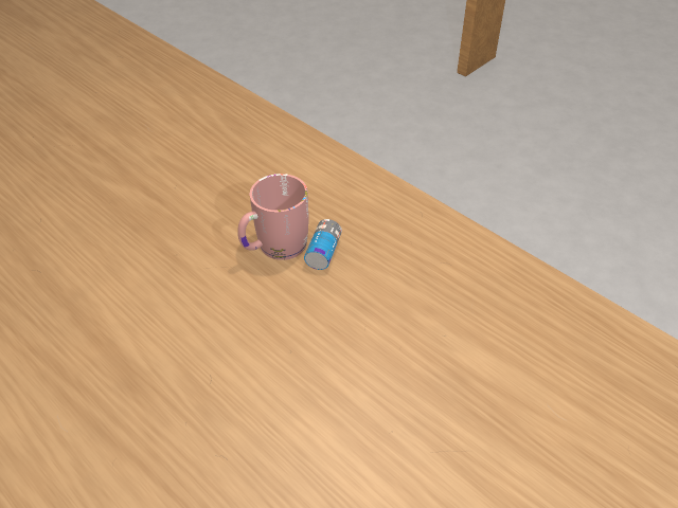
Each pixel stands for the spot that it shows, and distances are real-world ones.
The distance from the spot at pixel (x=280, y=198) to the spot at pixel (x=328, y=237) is 0.09 meters.
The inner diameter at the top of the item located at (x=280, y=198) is 0.07 meters.
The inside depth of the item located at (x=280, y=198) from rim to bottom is 0.09 meters.
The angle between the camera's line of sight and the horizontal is 46°.
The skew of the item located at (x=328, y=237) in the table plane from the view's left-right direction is 74°.
